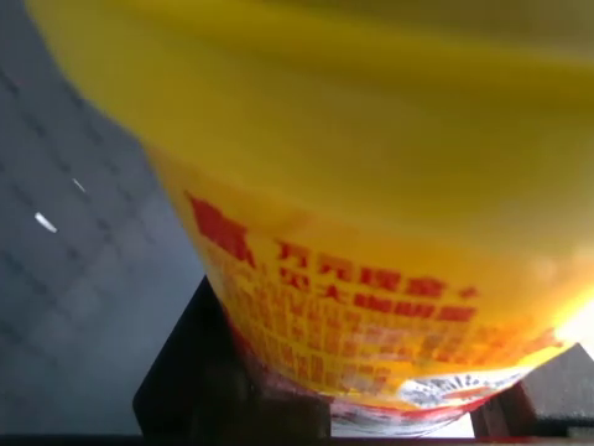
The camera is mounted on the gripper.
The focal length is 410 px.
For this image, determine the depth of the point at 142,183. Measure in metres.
~0.287 m
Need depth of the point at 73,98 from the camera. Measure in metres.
~0.217 m
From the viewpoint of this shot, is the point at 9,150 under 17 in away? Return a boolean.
true
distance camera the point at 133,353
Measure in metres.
~0.267 m
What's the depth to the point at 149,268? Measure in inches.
~11.9 in
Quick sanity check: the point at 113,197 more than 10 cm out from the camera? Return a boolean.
true
